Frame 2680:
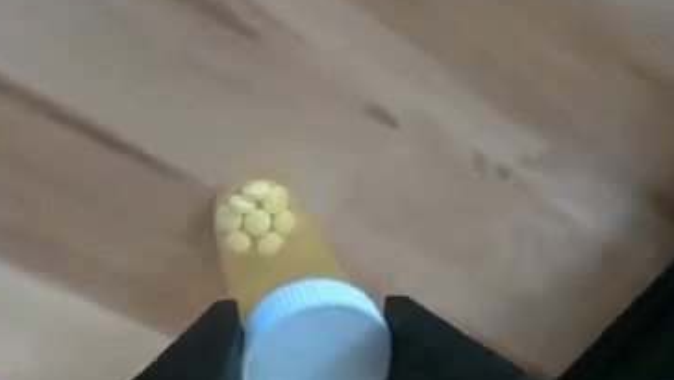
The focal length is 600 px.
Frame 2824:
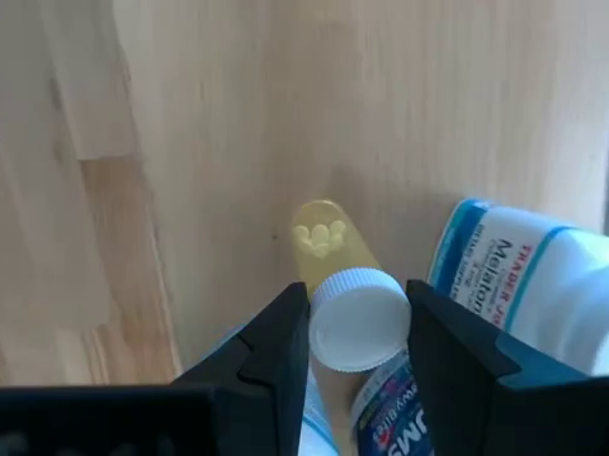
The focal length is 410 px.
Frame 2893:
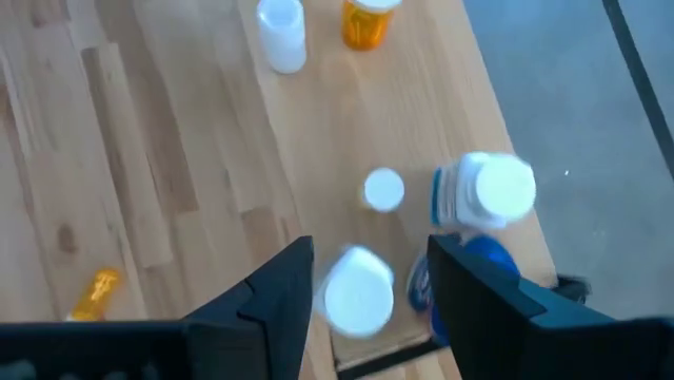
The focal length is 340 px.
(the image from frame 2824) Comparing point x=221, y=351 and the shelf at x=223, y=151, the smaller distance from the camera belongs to point x=221, y=351.
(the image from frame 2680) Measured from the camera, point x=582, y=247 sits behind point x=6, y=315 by 4.1 centimetres.
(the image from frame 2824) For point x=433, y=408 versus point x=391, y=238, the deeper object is point x=391, y=238.
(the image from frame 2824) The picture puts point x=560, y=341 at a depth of 10.4 centimetres.
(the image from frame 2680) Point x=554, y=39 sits 16.1 centimetres from the camera.
